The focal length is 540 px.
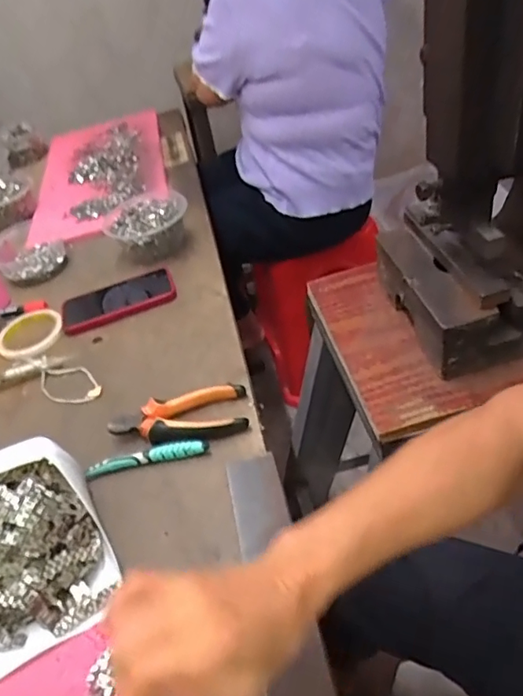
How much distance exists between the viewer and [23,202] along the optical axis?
3.394 feet

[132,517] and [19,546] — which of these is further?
[132,517]

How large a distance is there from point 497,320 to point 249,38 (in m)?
0.814

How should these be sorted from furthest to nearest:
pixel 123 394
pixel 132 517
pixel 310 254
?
1. pixel 310 254
2. pixel 123 394
3. pixel 132 517

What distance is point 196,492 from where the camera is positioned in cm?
53.1

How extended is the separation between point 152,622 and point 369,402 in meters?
0.370

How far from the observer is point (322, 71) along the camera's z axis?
1010 millimetres

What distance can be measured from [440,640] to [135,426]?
1.228 ft

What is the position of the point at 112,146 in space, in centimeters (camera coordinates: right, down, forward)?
(-35.0, -47.2, 125.8)

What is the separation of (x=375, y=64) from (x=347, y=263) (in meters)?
0.433

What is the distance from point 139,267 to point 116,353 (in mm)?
202

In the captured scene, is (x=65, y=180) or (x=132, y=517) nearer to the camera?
(x=132, y=517)

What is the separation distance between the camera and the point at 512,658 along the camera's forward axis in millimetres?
503

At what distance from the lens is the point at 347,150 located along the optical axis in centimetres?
111.1

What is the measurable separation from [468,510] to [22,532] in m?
0.363

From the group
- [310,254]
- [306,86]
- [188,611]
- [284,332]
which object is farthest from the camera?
[284,332]

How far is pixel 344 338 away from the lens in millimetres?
695

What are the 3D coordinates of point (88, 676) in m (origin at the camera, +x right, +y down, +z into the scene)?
(-0.133, 0.254, 0.414)

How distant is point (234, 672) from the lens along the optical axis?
0.295 metres

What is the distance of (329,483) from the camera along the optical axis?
1156mm

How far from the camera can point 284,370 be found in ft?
4.965

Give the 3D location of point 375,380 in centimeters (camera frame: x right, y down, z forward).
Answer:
(13.4, 3.8, 63.3)

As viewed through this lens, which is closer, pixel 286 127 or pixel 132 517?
pixel 132 517
